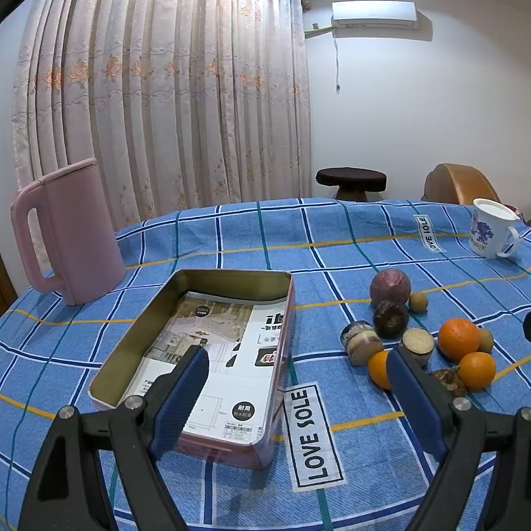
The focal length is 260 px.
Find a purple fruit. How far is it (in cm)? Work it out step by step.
Location: (391, 283)
Edge pixels: (369, 288), (411, 284)
Span in pixels = √((411 − 369)² + (288 − 284)²) = 42 px
True span ≈ 4.8 cm
Depth = focal length × true span / span in pixels = 260 × 4.8 / 42 = 29.7 cm
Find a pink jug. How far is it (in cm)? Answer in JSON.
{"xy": [77, 230], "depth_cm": 27.8}
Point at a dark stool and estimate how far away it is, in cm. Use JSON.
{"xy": [353, 182], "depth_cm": 201.7}
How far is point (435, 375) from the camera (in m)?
0.191
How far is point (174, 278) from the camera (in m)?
0.296
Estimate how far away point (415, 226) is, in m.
0.457
